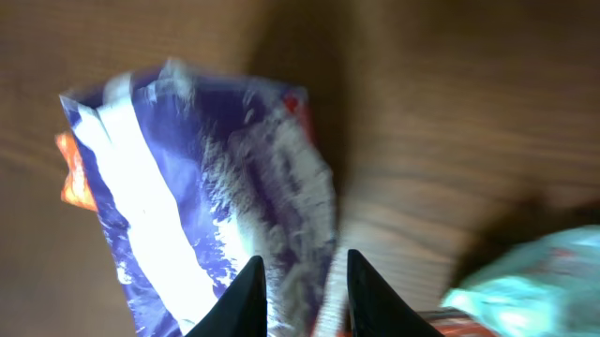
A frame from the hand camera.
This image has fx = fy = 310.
Input: Compare pixel <123, 127> with pixel <97, 276>: which one is closer to the camera?
Output: pixel <123, 127>
Input: Find the distance between pixel <203, 148> and the camera.
Output: approx. 11.5 cm
Input: how far away is pixel <536, 208> from the camera in this shot
Output: approx. 17.7 cm
Input: Estimate how far pixel <536, 208> lies from pixel <72, 213> in the physical scene.
Output: approx. 34.2 cm
Input: Would you say pixel <571, 118> or pixel <72, 213> is farther from the camera?
Output: pixel <72, 213>
Input: How far back from the lens is pixel <444, 259>?
Output: approx. 19.5 cm
